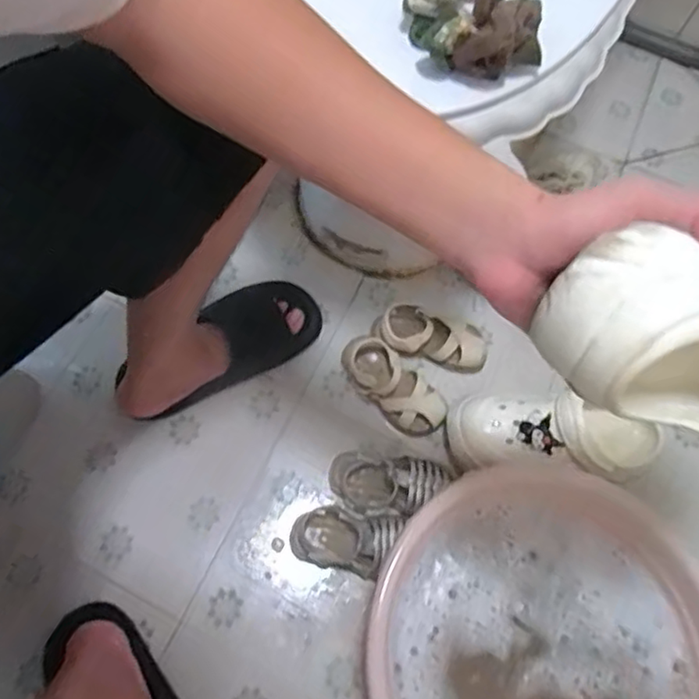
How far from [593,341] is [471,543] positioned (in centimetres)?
45.8

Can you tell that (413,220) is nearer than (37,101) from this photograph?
Yes

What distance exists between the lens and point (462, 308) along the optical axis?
914mm

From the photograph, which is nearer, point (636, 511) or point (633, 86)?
point (636, 511)

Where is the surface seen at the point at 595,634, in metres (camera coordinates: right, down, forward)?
(0.251, 0.286, 0.697)

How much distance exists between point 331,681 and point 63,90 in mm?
663

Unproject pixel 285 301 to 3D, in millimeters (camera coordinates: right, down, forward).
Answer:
(-91, -72, 867)

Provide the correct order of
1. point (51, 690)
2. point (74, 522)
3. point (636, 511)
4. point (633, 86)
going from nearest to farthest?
point (51, 690) → point (636, 511) → point (74, 522) → point (633, 86)

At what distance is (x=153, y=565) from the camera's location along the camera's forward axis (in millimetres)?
763

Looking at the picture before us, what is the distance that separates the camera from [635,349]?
0.300 metres

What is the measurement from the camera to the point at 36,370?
0.839m

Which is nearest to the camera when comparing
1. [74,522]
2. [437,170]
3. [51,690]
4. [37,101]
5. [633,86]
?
[437,170]

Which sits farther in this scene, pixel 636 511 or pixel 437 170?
pixel 636 511

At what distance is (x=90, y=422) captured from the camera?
0.823m

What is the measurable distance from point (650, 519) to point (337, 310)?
45.5cm

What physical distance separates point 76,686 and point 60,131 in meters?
0.504

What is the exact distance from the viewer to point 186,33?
32.6cm

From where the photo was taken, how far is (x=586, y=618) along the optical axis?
701 mm

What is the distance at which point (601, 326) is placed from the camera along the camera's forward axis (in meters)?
0.308

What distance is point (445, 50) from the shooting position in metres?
0.499

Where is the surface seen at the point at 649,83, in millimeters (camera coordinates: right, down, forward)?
(547, -492, 1114)

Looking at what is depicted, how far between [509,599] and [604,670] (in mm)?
108

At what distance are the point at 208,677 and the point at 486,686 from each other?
0.299 meters
